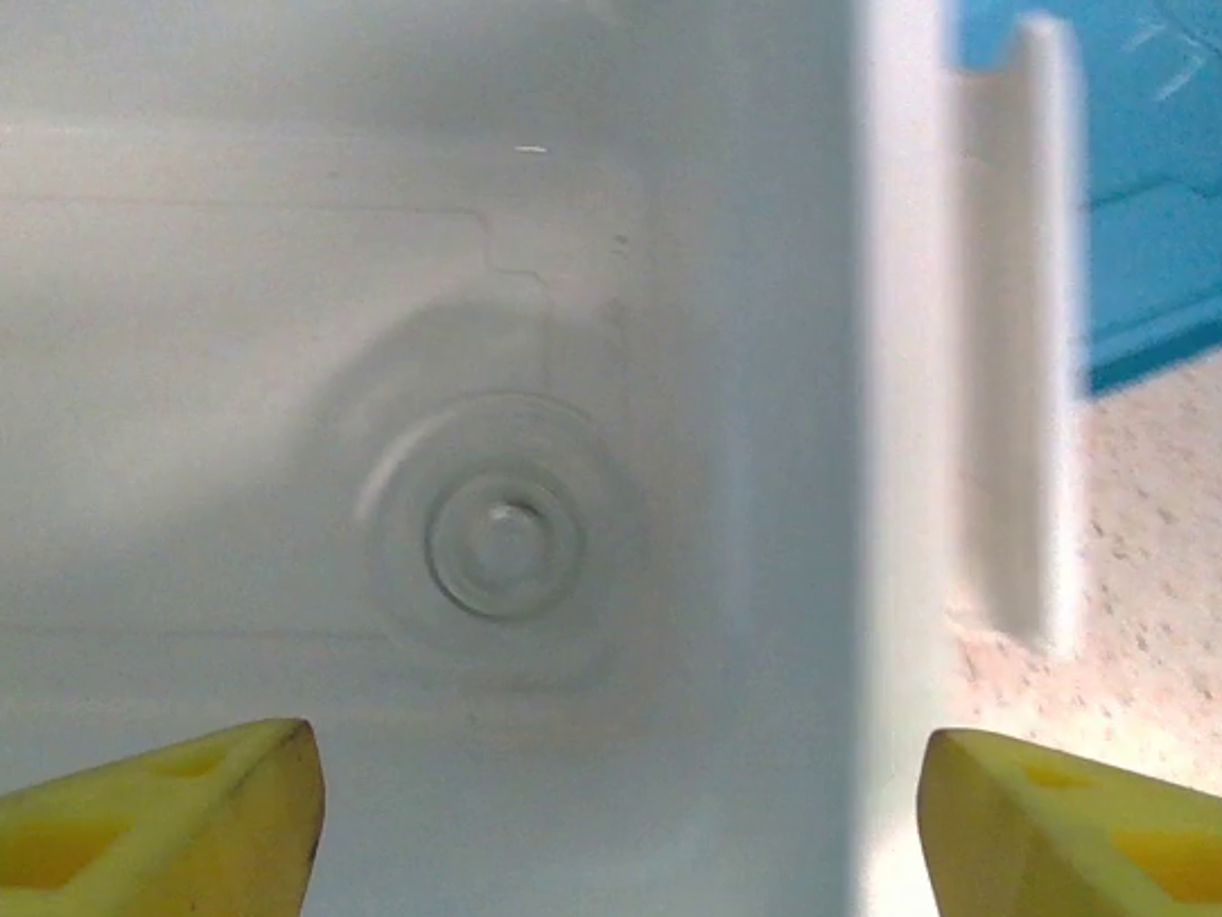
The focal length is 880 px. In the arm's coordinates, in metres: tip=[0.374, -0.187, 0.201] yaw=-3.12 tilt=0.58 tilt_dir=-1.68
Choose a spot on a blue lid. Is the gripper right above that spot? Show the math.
Blue lid: at (1196, 10)
Spot straight below the gripper: (573, 621)
Error right in the image ≈ 0.211 m
Error up in the image ≈ 0.205 m
Image right, in the arm's axes = (cos(yaw), sin(yaw)) = (cos(-3.12), sin(-3.12)) = (-1.000, -0.022)
Image up, in the arm's axes = (-sin(yaw), cos(yaw)) = (0.022, -1.000)
Move = error right × image right + error up × image up = 0.211 × (-1.000, -0.022) + 0.205 × (0.022, -1.000) = (-0.206, -0.210) m
Goal = tip + move = (0.374, -0.187) + (-0.206, -0.210) = (0.168, -0.397) m
Length of the move = √((-0.206)² + (-0.210)²) = 0.294 m
Lined up (within 0.02 m)? 0.294 ≥ 0.02, so no
